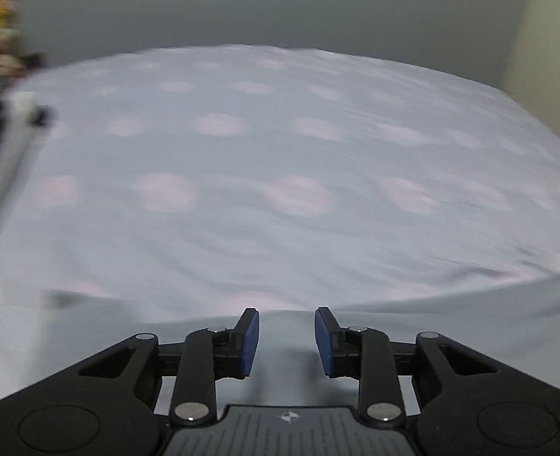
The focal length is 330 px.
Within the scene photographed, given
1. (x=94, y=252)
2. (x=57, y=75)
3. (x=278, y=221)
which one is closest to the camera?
(x=94, y=252)

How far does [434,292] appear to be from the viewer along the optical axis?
28.3cm

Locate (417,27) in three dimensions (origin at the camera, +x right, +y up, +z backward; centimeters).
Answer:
(75.7, 112.1, -144.0)

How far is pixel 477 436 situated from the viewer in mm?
44

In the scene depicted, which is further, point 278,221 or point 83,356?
point 278,221

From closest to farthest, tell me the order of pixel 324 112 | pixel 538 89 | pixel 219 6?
pixel 324 112
pixel 219 6
pixel 538 89

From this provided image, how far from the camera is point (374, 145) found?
467mm

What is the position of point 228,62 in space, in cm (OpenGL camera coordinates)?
(-12.4, 39.3, -69.7)

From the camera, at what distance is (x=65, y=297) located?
23.7 centimetres

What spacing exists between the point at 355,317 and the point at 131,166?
1.026 feet

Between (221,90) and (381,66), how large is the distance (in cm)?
51.7

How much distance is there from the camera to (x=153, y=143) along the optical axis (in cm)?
41.4

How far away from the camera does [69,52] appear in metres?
1.269

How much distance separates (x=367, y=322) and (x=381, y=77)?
2.243ft

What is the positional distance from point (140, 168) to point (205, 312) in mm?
218

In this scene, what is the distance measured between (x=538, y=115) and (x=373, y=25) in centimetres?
123.3

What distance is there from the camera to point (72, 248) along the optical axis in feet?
0.900

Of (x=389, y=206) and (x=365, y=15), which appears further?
(x=365, y=15)

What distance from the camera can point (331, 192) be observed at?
37.2 cm

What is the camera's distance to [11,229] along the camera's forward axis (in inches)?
10.90

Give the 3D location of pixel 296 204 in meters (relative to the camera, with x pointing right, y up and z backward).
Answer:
(0.018, 0.025, -0.351)

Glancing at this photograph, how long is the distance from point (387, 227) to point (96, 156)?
379 mm

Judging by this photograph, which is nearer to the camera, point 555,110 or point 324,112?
point 324,112
